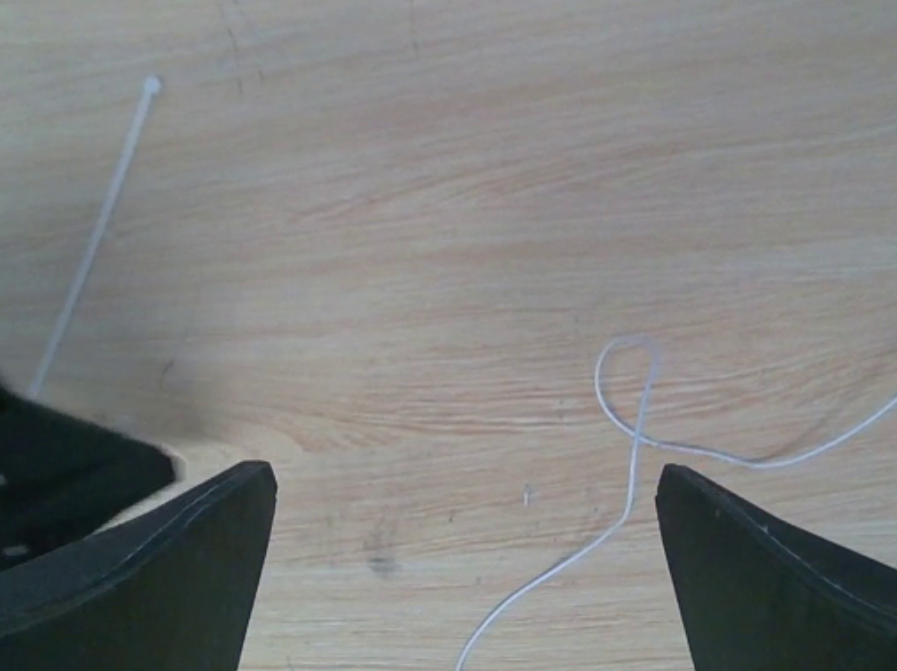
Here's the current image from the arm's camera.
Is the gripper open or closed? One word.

Open

Depth of the thin pale strip at column 91, row 251 from the viewer?

369 mm

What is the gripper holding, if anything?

The gripper isn't holding anything.

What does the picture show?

A light wooden surface with a looped thin white cord, a thin pale strip and a dark object at the left edge, seen between two dark gripper fingers.

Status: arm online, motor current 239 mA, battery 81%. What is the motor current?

The motor current is 239 mA.

